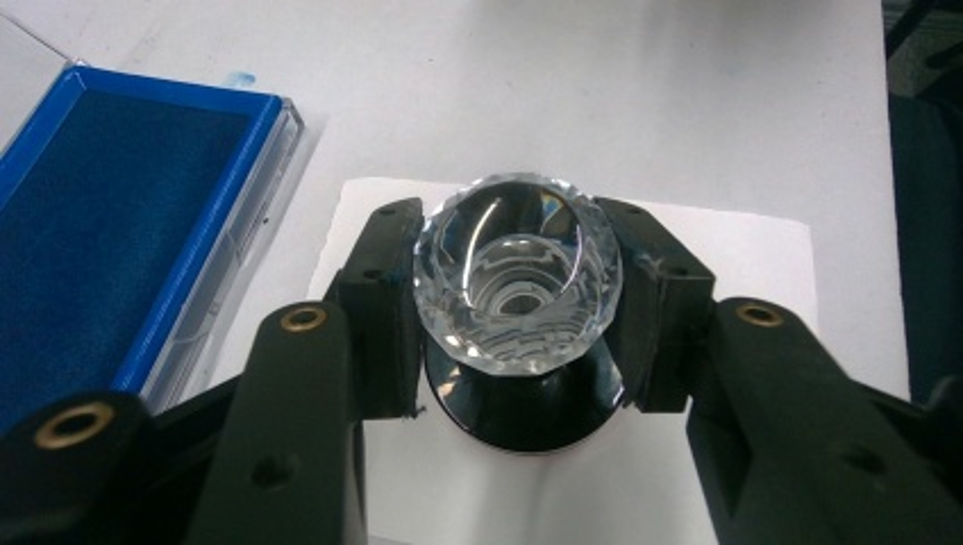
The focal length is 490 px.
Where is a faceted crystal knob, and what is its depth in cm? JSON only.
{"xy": [516, 250], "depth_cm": 9.9}
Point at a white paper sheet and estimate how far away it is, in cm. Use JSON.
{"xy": [455, 493], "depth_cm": 12.5}
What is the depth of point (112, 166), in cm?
15.7
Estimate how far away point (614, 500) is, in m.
0.121
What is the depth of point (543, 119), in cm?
16.8
